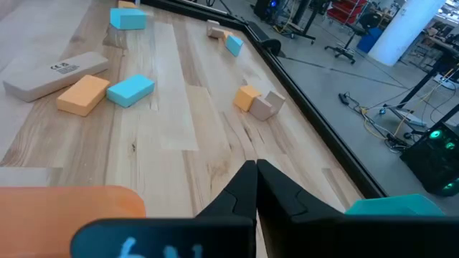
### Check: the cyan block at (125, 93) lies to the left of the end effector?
Yes.

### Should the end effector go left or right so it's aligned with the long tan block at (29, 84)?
left

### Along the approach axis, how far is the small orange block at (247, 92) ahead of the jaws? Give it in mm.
277

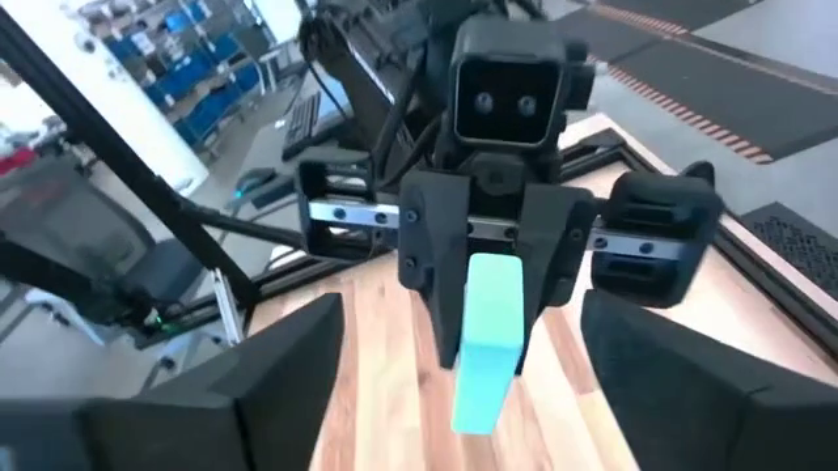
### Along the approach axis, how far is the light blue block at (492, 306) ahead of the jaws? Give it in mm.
13

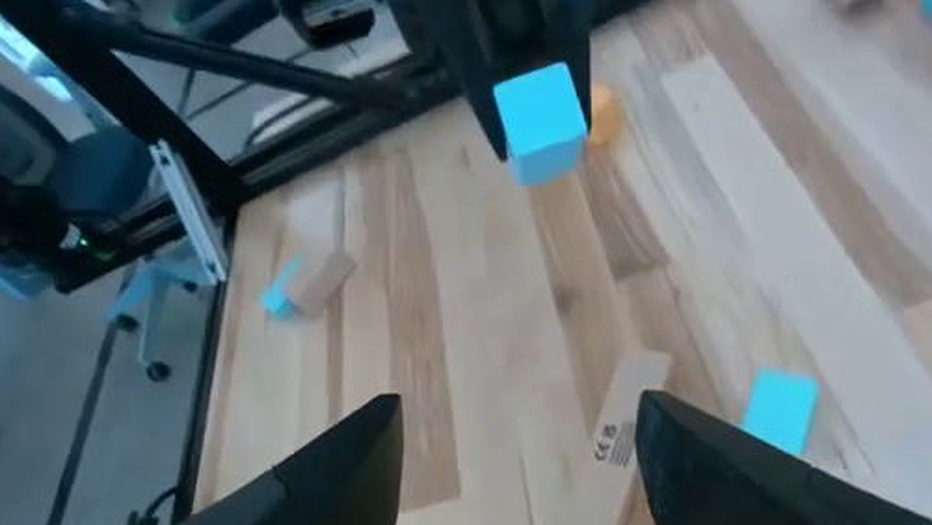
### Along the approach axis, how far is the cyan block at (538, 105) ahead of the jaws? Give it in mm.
146

